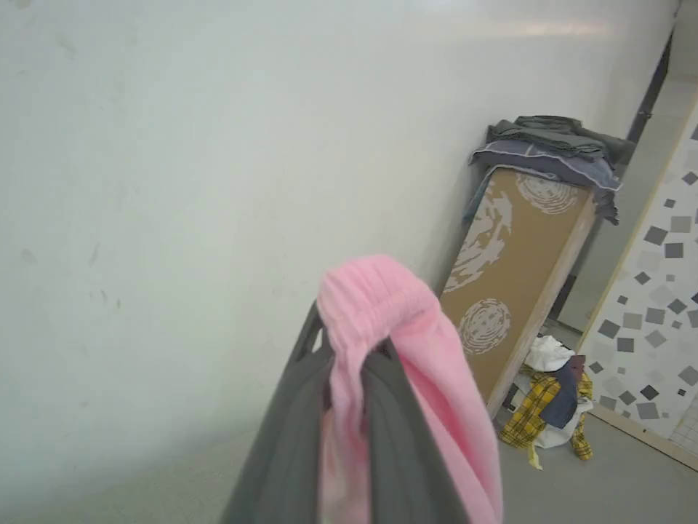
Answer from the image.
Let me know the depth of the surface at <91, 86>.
approx. 37.1 centimeters

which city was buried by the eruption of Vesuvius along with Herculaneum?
Pompeii

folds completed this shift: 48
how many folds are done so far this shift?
48 folds

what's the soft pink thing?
It's a piece of pink fabric pinched in the gripper.

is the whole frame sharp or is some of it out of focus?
The gripper fingers up close are blurry, while the background is fairly clear.

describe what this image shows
A gripper holds up some pink cloth in front of a pale wall, with folded fabric on a tan patterned cabinet-like piece and a heap of clothes on the floor to the right.

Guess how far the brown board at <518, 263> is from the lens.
approx. 94.8 centimeters

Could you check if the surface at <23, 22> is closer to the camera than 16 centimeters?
no

